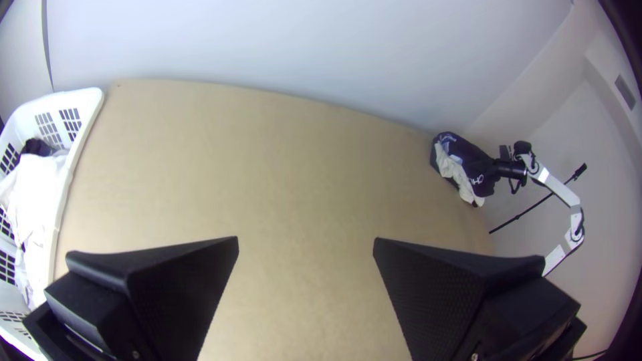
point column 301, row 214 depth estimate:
39.9 centimeters
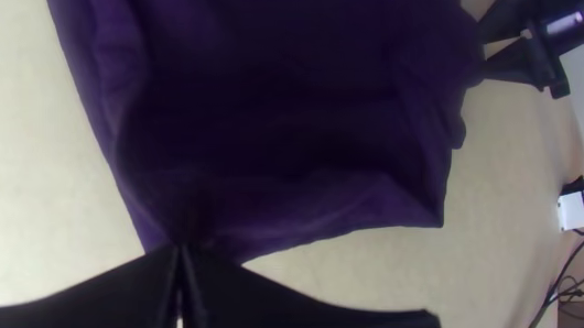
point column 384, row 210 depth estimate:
28.1 centimeters
